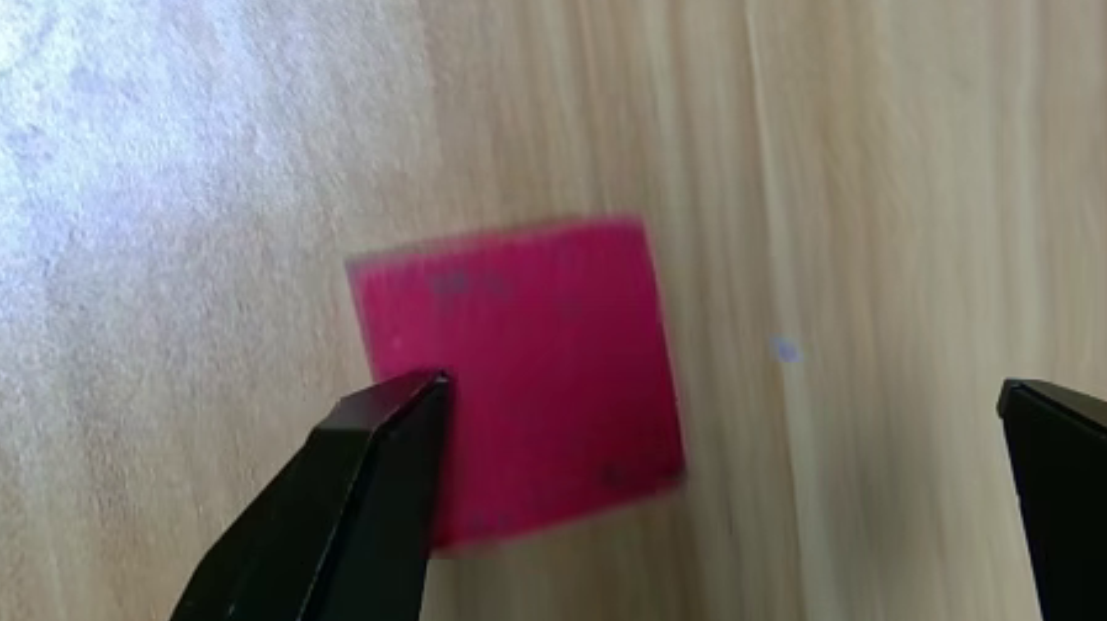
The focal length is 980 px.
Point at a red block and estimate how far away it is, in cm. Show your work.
Location: (538, 319)
Edge pixels: (493, 235), (559, 520)
Size in the image = √((559 − 493)² + (520 − 235)²) = 293 px
True size ≈ 4.6 cm
Distance = focal length × true size ÷ size in the image = 980 × 4.6 ÷ 293 = 15.4 cm
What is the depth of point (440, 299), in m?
0.145
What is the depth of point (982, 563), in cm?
19.5
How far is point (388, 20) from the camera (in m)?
0.154
